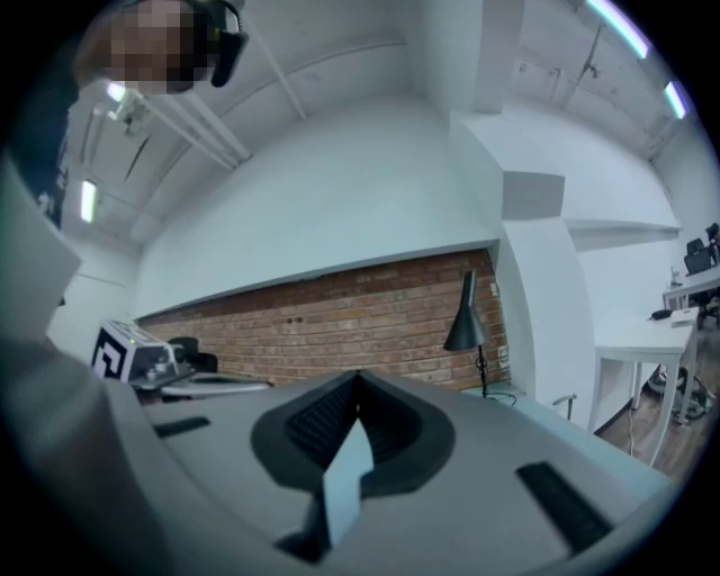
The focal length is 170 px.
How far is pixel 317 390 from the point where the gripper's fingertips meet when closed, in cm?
3.2

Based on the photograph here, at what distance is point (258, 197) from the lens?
1008mm

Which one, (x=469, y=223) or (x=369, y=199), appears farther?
(x=369, y=199)

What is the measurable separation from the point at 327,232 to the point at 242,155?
56.49 inches

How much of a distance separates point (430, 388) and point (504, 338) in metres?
0.88

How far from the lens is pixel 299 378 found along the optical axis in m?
0.83

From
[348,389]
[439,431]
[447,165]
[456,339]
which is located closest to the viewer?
[439,431]

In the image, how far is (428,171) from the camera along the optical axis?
75.0cm

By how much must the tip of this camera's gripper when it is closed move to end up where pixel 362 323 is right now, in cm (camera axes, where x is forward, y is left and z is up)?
(70.9, -1.3, -11.7)

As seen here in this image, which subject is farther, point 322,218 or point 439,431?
point 322,218

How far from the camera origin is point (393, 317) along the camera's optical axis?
0.79 meters

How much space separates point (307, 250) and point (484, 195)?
2.930ft

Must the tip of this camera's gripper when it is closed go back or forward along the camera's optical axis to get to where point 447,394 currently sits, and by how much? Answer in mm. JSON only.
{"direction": "back", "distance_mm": 39}

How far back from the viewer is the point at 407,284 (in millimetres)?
801

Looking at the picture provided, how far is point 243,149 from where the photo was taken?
3.692ft

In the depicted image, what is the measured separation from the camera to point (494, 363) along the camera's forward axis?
2.080 ft

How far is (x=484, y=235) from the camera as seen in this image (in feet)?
2.07

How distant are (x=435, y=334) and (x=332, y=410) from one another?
29.66 inches

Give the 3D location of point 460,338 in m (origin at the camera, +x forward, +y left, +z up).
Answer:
(0.447, -0.292, -0.145)

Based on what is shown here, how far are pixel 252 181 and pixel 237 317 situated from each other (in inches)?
41.78

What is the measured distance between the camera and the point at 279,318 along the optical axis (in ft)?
3.04

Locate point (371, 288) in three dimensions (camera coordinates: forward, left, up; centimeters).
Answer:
(83.7, -5.1, 0.1)

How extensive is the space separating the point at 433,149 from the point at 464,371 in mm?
1201

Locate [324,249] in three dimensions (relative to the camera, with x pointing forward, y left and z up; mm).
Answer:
(786, 177, 190)

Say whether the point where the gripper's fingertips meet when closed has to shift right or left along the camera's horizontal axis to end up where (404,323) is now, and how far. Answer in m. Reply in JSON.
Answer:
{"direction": "right", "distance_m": 0.208}

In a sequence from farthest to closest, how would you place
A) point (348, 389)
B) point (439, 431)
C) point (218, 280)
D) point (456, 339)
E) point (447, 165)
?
1. point (218, 280)
2. point (447, 165)
3. point (456, 339)
4. point (348, 389)
5. point (439, 431)
